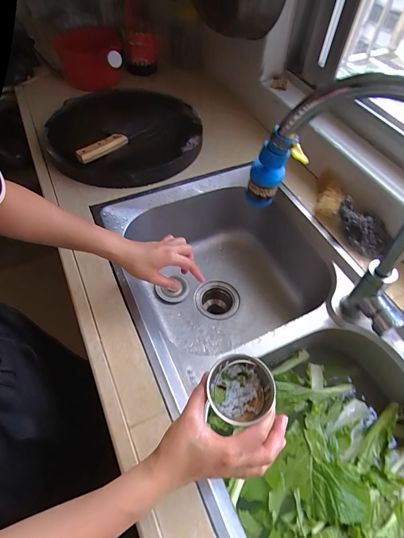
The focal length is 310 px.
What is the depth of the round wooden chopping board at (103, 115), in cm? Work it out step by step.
Edge pixels: (41, 138), (202, 138)
Physical span ≈ 40.7 cm
Span in pixels = 202 − 41 = 161 px
Distance = focal length × physical span ÷ span in pixels = 310 × 40.7 ÷ 161 = 78.4 cm
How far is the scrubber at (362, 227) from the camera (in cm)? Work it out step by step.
Edge pixels: (338, 210), (389, 247)
Physical span ≈ 12.5 cm
Span in pixels = √((389 − 338)² + (247 − 210)²) = 63 px
Distance = focal length × physical span ÷ span in pixels = 310 × 12.5 ÷ 63 = 61.5 cm
